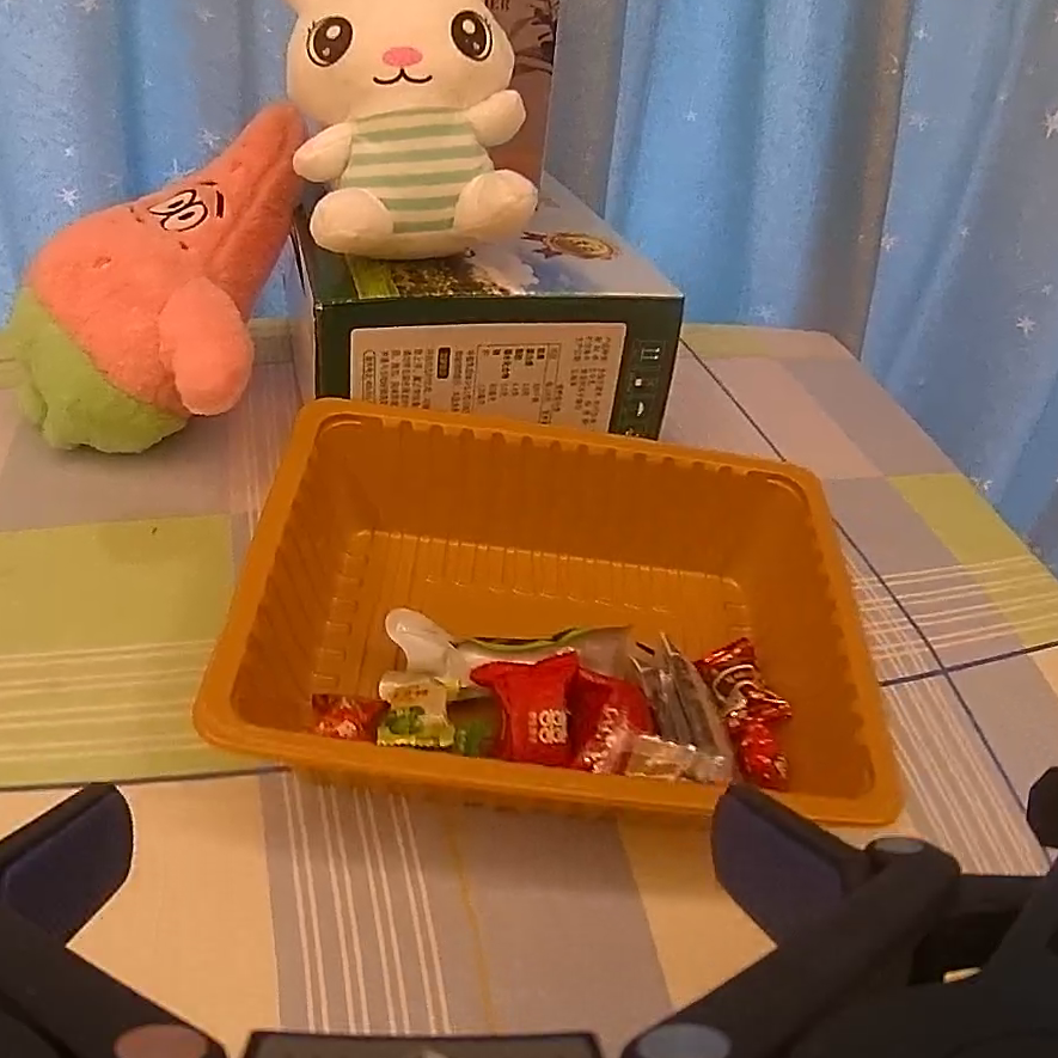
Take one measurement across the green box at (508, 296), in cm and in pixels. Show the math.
Actual size ≈ 21.4 cm
Endpoints: (297, 270), (682, 318)
Apparent size = √((682 - 297)² + (318 - 270)²) = 388 px
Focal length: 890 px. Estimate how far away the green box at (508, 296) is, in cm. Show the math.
Distance from the camera = focal length × actual size / apparent size = 890 × 21.4 / 388 = 49.1 cm
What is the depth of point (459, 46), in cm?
40.0
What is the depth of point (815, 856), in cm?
9.8
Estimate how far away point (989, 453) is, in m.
0.821
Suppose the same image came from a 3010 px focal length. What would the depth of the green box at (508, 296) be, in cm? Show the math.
Distance from the camera = focal length × actual size / apparent size = 3010 × 21.4 / 388 = 166.0 cm
